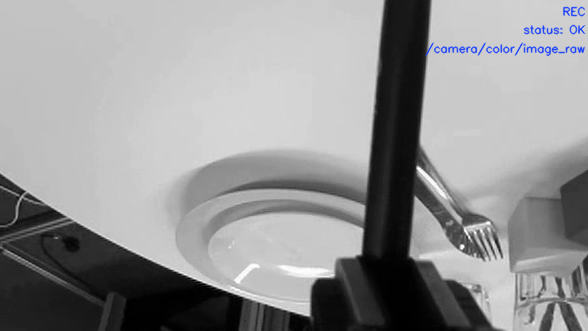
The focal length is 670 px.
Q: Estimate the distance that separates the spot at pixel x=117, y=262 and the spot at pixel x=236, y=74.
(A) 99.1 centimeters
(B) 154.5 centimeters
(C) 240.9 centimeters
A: C
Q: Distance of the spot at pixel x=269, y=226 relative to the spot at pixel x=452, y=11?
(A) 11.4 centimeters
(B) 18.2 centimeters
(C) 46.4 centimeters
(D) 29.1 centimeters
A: D
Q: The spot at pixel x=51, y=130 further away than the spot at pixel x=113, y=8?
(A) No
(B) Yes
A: B
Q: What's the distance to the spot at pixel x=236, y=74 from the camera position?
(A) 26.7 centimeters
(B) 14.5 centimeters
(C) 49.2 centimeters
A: C
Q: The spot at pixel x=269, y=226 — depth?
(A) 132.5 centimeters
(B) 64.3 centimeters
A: B
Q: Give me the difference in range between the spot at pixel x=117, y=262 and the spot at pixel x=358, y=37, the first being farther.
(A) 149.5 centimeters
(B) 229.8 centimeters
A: B
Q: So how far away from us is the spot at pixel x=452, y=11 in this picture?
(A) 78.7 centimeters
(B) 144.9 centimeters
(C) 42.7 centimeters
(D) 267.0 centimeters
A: C
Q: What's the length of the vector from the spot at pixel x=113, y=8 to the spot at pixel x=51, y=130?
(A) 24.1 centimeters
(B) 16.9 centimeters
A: B
